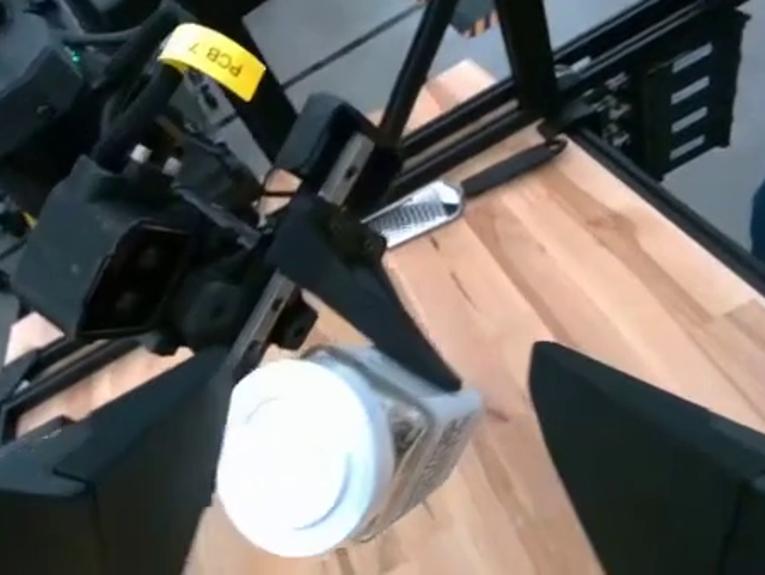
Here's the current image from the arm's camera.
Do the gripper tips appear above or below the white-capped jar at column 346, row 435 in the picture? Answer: above
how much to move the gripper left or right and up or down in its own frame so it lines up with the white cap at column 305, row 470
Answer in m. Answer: 0.018 metres left, 0.030 metres down
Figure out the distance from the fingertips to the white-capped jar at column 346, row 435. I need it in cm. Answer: 2.4 centimetres
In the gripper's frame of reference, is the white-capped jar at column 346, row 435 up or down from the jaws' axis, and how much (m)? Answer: 0.022 metres down
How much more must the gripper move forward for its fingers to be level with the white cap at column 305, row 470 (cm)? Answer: 0.7 centimetres
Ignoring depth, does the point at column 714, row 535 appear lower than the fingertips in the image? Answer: yes
